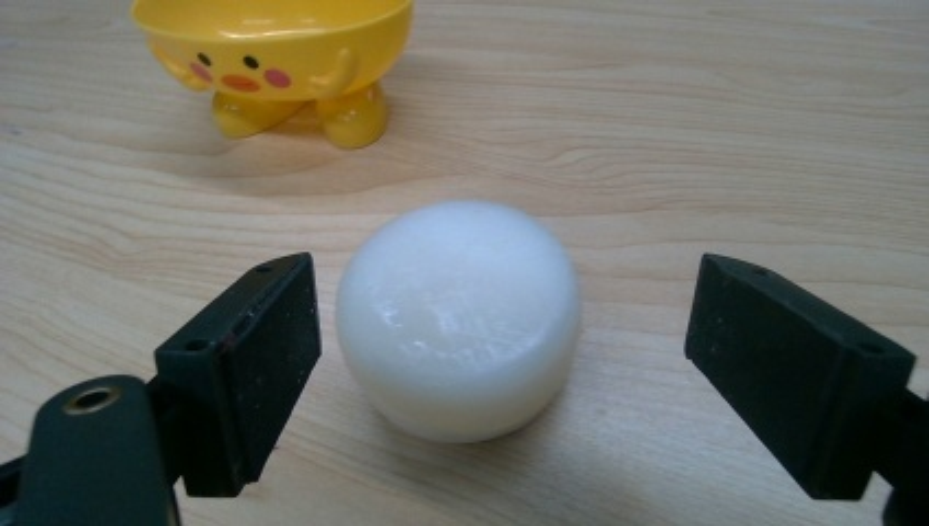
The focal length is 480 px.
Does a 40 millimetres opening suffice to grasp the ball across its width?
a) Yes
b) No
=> b
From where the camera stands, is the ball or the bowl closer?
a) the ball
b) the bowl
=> a
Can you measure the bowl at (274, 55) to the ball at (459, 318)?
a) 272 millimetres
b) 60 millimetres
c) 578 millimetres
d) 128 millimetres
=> d
